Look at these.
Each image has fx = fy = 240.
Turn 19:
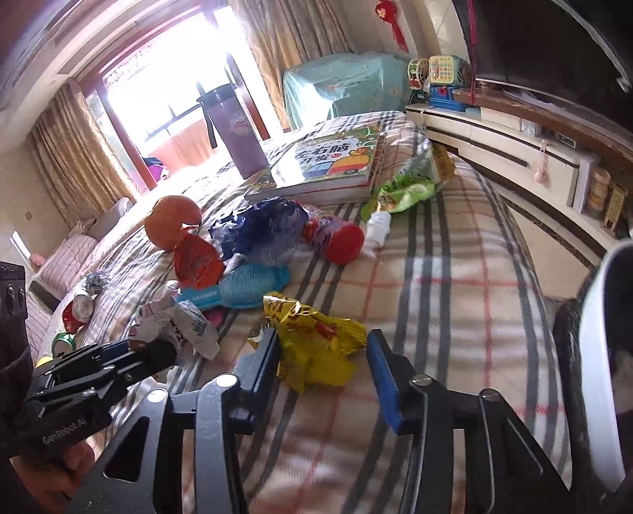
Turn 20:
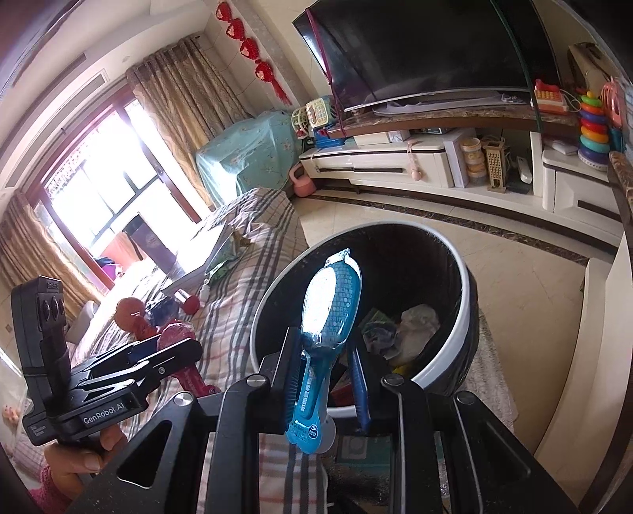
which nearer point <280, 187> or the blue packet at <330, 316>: the blue packet at <330, 316>
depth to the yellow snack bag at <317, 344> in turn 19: 11.3 cm
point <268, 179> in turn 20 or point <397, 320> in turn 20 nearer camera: point <397, 320> in turn 20
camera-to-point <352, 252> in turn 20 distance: 28.5 cm
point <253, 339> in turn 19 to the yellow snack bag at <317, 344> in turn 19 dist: 5.8 cm
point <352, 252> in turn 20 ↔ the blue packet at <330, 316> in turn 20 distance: 17.9 cm
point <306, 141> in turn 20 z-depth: 163.6 cm
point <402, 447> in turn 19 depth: 9.0 cm
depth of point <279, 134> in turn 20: 157.9 cm
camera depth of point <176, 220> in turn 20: 333.0 cm
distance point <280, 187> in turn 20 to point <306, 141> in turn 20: 40.7 cm
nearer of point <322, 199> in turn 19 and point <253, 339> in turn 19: point <253, 339> in turn 19
